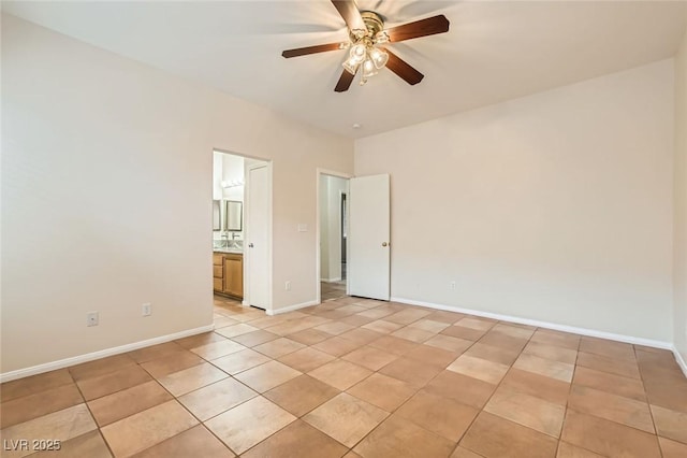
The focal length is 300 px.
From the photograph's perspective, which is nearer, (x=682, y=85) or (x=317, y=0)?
(x=317, y=0)

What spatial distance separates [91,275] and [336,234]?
495 centimetres

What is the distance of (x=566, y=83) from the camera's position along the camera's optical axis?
3.45 meters

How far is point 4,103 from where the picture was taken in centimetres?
236

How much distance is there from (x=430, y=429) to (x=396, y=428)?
0.67 feet

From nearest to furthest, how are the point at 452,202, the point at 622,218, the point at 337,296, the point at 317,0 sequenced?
the point at 317,0, the point at 622,218, the point at 452,202, the point at 337,296

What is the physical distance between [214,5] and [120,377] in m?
2.96

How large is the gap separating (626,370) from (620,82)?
2879 millimetres

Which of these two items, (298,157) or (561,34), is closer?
(561,34)

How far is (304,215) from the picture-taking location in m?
4.67

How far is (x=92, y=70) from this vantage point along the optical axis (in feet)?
9.05

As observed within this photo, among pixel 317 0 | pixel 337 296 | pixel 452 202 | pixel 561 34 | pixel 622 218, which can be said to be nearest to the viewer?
pixel 317 0

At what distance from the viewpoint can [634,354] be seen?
2.91 meters

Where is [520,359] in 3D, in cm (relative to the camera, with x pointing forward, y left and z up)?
(280, -162, -120)

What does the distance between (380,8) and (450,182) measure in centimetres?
273

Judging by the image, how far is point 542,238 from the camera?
3709mm

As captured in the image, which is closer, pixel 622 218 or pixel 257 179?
pixel 622 218

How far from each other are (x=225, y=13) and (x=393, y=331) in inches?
135

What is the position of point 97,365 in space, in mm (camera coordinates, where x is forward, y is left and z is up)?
(2664, 2152, -1186)

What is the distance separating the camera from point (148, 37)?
104 inches

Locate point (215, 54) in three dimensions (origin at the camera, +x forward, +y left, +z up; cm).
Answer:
(288, 121, 165)

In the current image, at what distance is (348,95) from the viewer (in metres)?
3.71

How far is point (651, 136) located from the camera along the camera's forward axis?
3.11 metres
